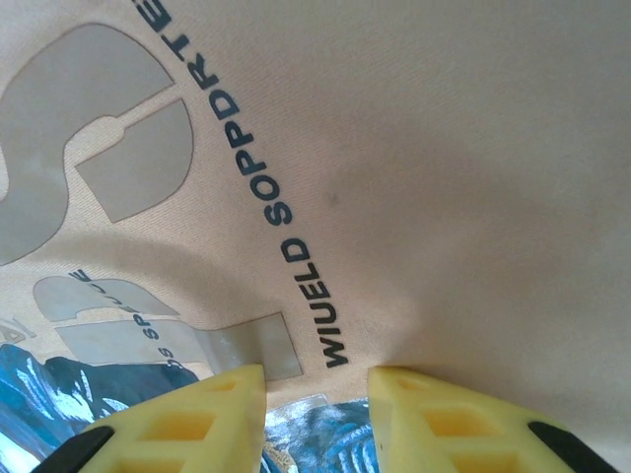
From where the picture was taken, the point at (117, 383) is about 13 cm away.
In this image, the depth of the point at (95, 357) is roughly 13 cm.
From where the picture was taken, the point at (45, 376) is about 15 cm away.
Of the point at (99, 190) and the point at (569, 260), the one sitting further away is the point at (99, 190).
